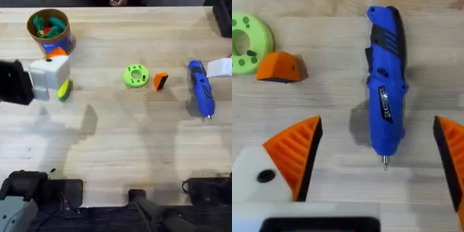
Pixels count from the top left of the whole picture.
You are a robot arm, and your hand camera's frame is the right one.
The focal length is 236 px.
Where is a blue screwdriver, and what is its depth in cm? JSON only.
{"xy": [385, 76], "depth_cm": 31.1}
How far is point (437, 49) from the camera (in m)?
0.343
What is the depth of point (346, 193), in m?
0.370
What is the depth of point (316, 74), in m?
0.356
